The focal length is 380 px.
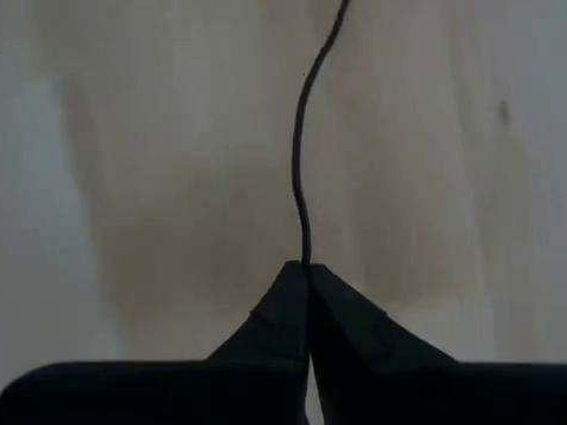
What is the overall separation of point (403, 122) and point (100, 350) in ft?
0.398

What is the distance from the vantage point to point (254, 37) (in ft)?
0.387

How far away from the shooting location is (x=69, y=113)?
115mm

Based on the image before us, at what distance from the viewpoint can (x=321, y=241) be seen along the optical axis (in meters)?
0.125

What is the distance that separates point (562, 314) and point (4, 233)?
7.35 inches

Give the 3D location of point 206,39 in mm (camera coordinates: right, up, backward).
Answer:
(-24, 53, -117)

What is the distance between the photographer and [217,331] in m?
0.123

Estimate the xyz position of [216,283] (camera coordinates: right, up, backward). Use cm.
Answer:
(-2.2, -2.3, -12.2)

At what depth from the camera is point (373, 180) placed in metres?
0.125

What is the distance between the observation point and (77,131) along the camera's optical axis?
0.378 ft

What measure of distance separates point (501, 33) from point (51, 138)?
14.6 centimetres

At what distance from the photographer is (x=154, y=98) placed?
117 millimetres

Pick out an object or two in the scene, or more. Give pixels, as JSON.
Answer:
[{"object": "wire", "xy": [297, 154]}]

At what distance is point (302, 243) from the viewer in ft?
0.408

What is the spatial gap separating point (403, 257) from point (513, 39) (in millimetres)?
79
